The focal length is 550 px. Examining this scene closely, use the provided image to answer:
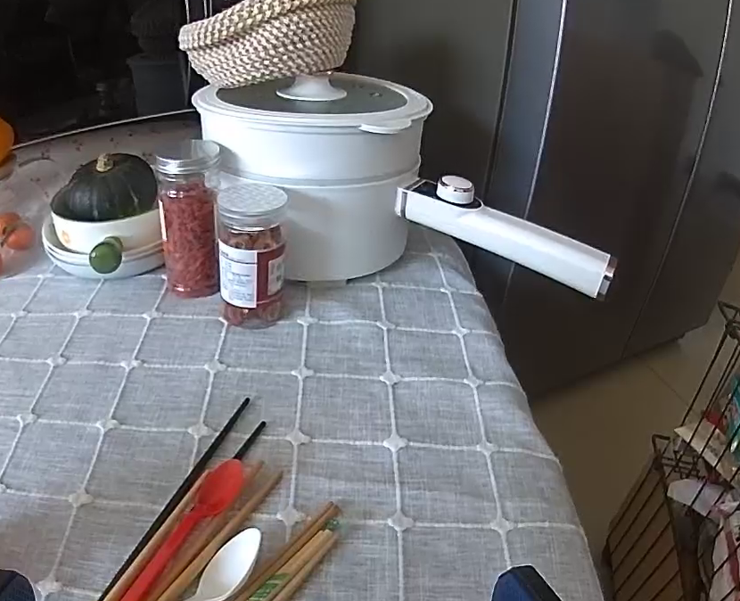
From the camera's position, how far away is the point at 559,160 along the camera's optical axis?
591mm

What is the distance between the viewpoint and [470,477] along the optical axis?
371mm

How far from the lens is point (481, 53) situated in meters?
0.600

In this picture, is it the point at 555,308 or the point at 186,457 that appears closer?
the point at 186,457

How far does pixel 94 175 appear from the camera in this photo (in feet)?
1.665

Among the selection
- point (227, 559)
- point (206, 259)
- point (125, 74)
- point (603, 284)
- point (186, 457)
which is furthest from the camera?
point (125, 74)

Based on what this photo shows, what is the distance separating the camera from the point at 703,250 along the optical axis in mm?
951

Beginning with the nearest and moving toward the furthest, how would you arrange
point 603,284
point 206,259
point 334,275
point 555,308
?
point 603,284 → point 206,259 → point 334,275 → point 555,308

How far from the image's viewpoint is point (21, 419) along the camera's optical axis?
0.357m

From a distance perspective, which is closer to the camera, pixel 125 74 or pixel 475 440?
pixel 475 440

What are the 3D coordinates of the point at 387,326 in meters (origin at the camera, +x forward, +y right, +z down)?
(0.504, 0.016, 0.024)

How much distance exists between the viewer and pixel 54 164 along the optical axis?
0.595 m

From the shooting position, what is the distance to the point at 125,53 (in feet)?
1.900

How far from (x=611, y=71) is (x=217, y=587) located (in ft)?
2.109

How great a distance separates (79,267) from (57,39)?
0.290 meters

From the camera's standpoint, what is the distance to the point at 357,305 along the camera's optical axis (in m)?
0.526

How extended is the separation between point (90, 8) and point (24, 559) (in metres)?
0.586

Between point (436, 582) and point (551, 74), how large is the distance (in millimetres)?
492

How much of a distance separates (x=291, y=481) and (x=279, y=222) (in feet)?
0.674

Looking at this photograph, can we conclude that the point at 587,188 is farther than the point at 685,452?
Yes

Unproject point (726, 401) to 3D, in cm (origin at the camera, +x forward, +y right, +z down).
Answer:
(51.5, 40.4, 8.5)

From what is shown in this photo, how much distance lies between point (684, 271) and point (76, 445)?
103.1cm

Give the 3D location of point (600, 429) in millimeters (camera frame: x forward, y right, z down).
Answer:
(865, 400, 198)
